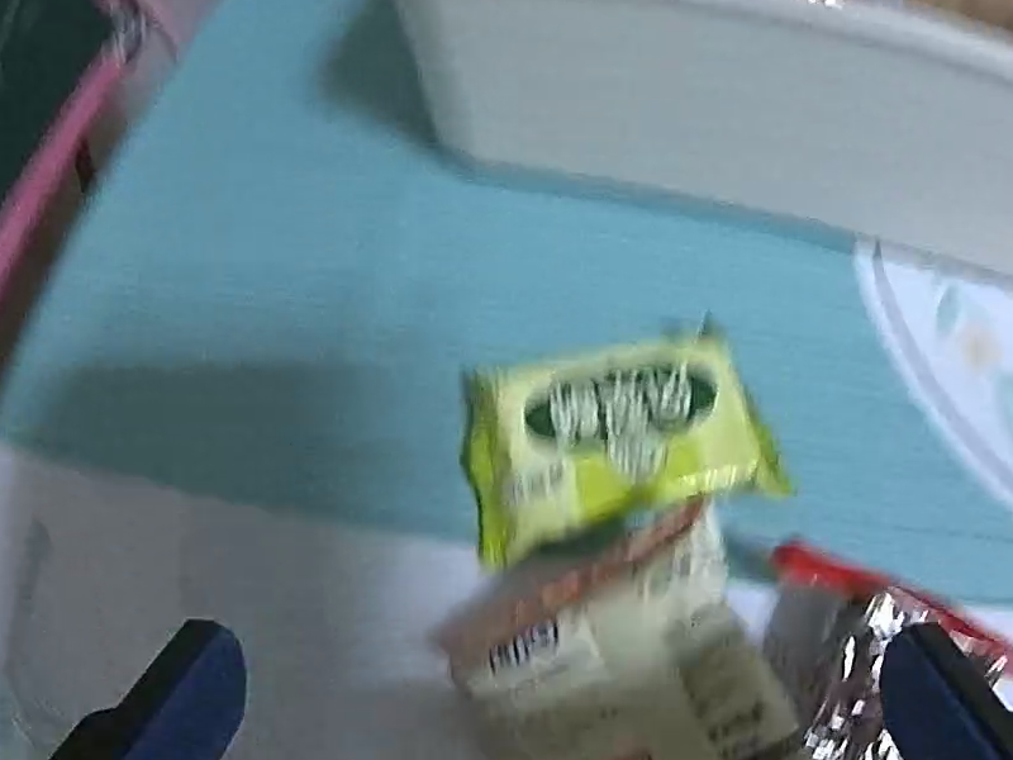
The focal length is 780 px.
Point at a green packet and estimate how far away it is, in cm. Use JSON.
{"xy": [575, 441], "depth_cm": 17.3}
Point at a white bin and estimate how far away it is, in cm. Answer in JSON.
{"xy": [935, 133], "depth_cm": 16.7}
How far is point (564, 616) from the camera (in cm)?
14.9
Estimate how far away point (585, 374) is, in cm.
18.1
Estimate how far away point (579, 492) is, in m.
0.17
